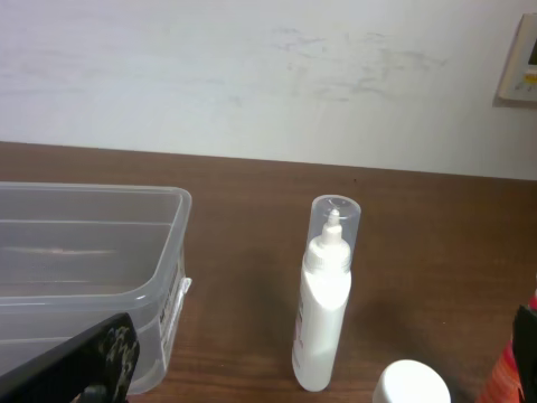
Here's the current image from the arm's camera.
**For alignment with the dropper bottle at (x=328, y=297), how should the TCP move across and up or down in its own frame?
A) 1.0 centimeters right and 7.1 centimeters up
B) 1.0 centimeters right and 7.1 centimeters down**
B

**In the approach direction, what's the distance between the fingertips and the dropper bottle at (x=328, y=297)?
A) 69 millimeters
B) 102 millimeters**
B

